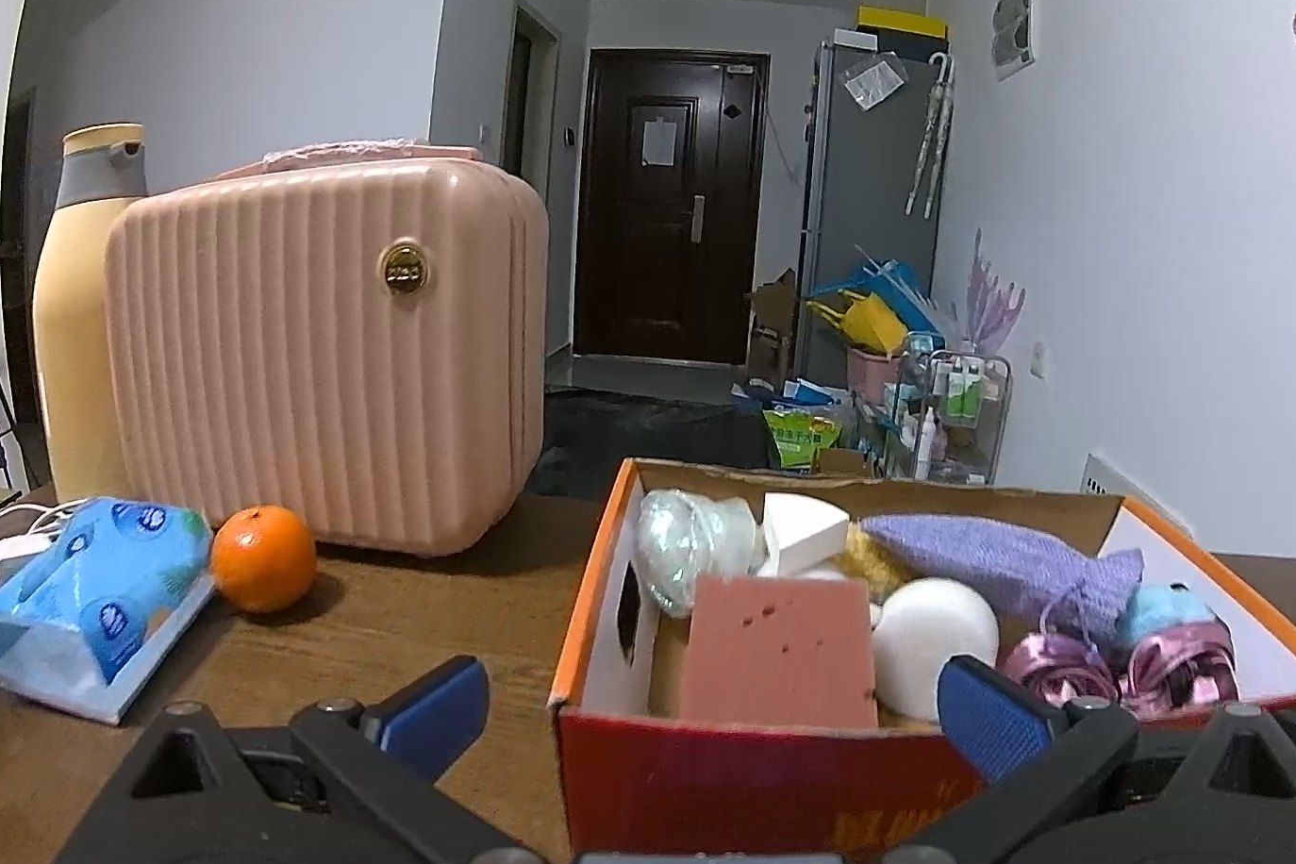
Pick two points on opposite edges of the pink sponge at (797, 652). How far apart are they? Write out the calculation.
Real size: about 6.8 cm
Edge pixels: (688, 650), (871, 654)
Size in the image = sqrt((871 - 688)^2 + (654 - 650)^2) = 183 px
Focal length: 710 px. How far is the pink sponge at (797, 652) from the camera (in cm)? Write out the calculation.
Depth = focal length * real size / size in the image = 710 * 6.8 / 183 = 26.4 cm
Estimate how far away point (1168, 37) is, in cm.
94.1
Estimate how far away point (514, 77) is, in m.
3.189
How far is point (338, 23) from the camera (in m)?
2.020
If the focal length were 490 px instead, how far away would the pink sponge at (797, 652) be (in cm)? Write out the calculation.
Depth = focal length * real size / size in the image = 490 * 6.8 / 183 = 18.2 cm
